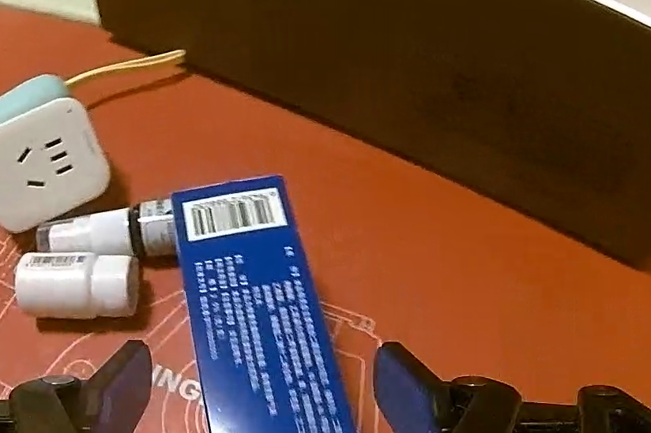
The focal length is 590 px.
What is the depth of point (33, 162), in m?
0.242
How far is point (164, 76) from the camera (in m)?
0.327
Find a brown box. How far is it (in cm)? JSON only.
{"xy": [498, 0], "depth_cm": 19.3}
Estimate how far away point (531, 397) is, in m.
0.213
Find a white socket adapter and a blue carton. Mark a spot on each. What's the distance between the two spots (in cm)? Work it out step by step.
White socket adapter: at (41, 163), depth ≈ 24.4 cm
Blue carton: at (273, 395), depth ≈ 15.4 cm
Difference in the image plane ≈ 12.2 cm
Depth difference = 24.4 - 15.4 = 9.0 cm
Distance = sqrt(difference in the image plane^2 + depth difference^2) = sqrt(12.2^2 + 9.0^2) = 15.2 cm
